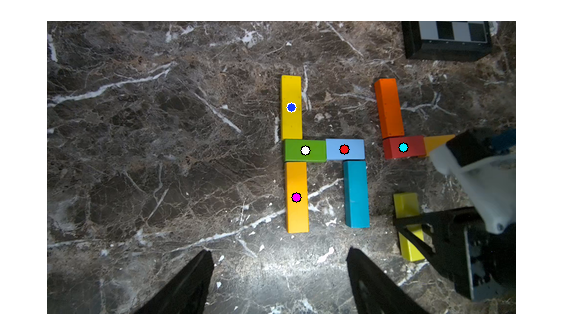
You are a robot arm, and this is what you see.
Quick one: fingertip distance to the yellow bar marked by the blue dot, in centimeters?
19.4 cm
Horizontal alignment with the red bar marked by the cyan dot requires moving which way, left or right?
Right
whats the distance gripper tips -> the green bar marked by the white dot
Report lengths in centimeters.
16.0 cm
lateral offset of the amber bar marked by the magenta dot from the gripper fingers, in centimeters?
Right by 2.7 cm
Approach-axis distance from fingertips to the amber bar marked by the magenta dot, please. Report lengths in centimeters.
12.0 cm
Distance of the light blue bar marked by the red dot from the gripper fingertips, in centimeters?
19.1 cm
